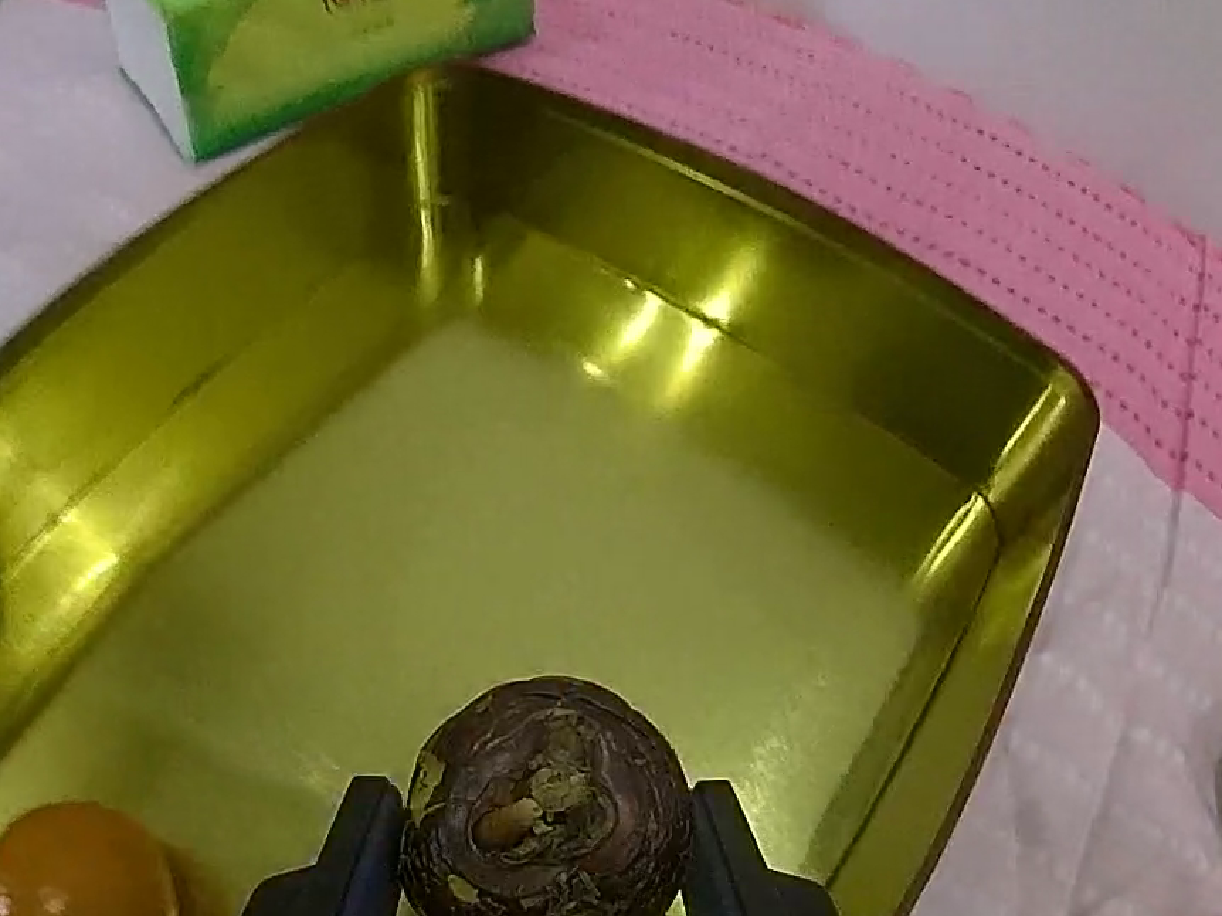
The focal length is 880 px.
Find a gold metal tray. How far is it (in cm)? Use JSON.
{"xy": [481, 384], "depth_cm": 20.0}
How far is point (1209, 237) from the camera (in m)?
0.249
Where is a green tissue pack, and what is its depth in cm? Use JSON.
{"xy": [253, 7], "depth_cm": 20.8}
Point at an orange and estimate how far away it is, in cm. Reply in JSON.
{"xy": [80, 898], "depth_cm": 11.5}
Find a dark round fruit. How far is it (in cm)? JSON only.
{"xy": [545, 852], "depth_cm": 9.9}
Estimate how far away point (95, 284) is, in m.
0.145
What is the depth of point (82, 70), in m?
0.281
